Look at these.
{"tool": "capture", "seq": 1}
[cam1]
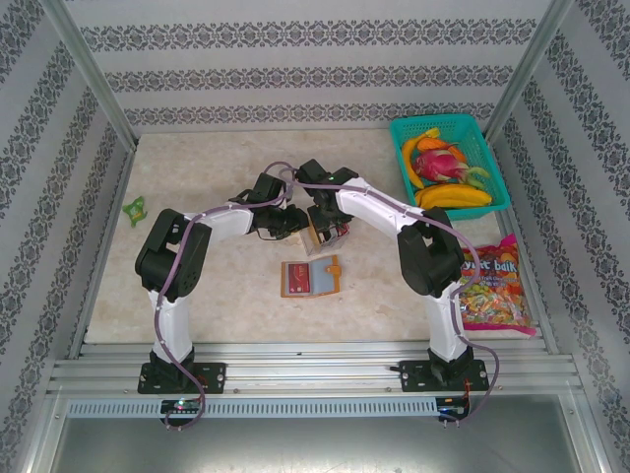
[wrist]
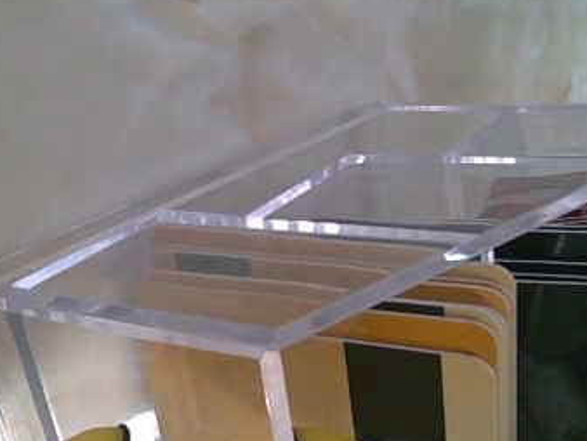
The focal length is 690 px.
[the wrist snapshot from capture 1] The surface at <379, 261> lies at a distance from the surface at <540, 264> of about 2.4 cm.
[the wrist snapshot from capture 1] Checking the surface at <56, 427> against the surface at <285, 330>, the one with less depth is the surface at <285, 330>.
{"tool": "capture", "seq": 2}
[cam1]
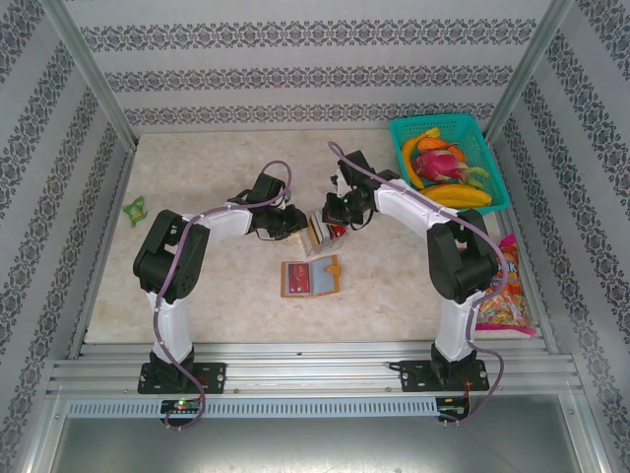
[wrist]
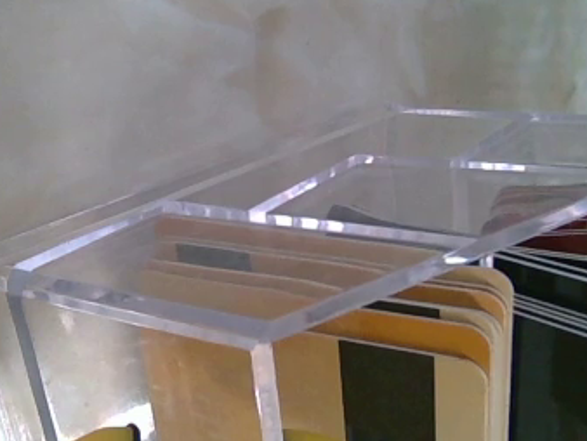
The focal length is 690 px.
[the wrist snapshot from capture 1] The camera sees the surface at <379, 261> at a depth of 9.4 cm.
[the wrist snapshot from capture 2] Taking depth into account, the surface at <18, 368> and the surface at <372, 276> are 5.8 cm apart.
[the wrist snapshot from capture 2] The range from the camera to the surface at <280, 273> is 8.9 cm.
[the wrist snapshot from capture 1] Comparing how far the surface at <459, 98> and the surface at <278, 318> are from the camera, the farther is the surface at <459, 98>.
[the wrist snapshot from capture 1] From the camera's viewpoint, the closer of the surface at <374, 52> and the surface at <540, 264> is the surface at <540, 264>.
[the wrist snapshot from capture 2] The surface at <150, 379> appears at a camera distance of 10.6 cm.
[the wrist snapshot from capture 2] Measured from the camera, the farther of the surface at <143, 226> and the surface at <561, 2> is the surface at <561, 2>.
